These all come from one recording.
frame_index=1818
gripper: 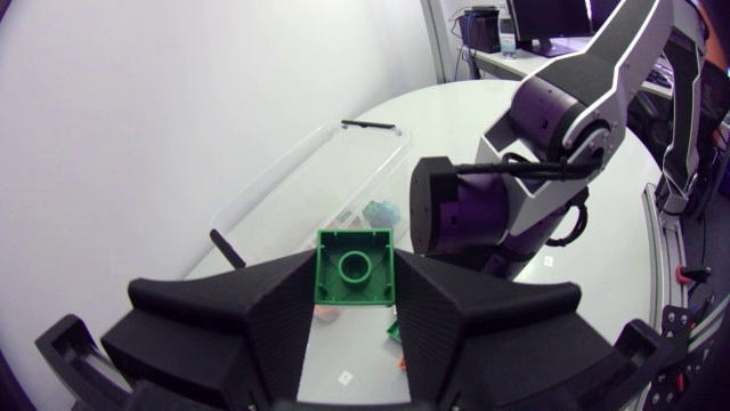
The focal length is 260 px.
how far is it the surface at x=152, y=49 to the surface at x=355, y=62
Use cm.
65.5 centimeters
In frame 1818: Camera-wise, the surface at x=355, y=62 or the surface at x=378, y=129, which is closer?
The surface at x=378, y=129
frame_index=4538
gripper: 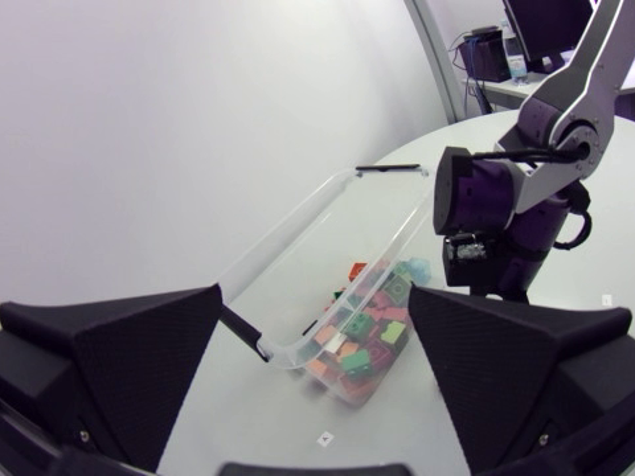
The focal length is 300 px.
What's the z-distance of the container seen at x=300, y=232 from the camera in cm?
42.0 centimeters
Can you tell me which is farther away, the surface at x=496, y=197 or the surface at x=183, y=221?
The surface at x=183, y=221
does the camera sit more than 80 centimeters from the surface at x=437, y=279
Nope
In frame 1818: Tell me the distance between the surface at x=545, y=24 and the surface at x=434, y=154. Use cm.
108.2 centimeters
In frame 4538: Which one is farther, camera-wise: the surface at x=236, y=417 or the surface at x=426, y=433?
The surface at x=236, y=417
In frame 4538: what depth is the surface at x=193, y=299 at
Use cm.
8.2 centimeters
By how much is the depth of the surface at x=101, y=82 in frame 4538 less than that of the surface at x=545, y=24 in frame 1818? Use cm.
44.6 centimeters
